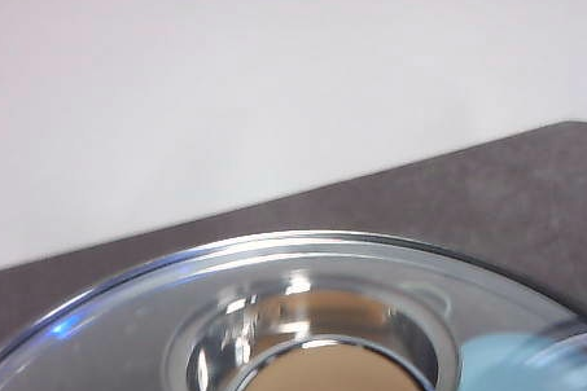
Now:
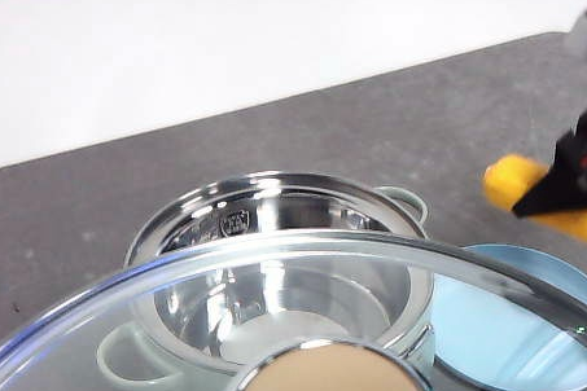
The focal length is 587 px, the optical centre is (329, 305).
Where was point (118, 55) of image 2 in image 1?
[160, 155]
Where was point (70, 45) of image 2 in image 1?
[117, 149]
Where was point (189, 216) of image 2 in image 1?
[224, 311]
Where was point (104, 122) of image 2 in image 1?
[145, 215]
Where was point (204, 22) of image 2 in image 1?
[239, 125]
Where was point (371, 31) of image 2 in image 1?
[394, 127]
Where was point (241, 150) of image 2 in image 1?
hidden
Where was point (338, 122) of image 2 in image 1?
[365, 211]
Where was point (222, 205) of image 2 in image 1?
[254, 300]
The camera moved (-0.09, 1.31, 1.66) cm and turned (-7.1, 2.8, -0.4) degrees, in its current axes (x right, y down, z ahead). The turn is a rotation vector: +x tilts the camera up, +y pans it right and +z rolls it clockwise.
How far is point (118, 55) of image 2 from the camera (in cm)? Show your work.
Same point in image 1: (160, 155)
Lens distortion: small
With the camera's turn undone = (160, 155) rotated by (7.1, -2.8, 0.4) degrees = (122, 70)
Shift in y = 70 − 55 = 15 px
Pixels from centre = 70 − 305 = -235 px
Depth = (focal length × move down − pixels from centre × move ahead) ÷ shift = (587 × 1.31 − (-235) × 1.66) ÷ 15 = (768.97 − (-390.1)) ÷ 15 = 1159.07 ÷ 15 = 77.3 cm
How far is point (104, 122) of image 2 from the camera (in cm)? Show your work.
Same point in image 1: (145, 215)
Lens distortion: small
With the camera's turn undone = (145, 215) rotated by (7.1, -2.8, 0.4) degrees = (108, 135)
Shift in y = 135 − 122 = 13 px
Pixels from centre = 135 − 305 = -170 px
Depth = (focal length × move down − pixels from centre × move ahead) ÷ shift = (587 × 1.31 − (-170) × 1.66) ÷ 13 = (768.97 − (-282.2)) ÷ 13 = 1051.17 ÷ 13 = 80.9 cm
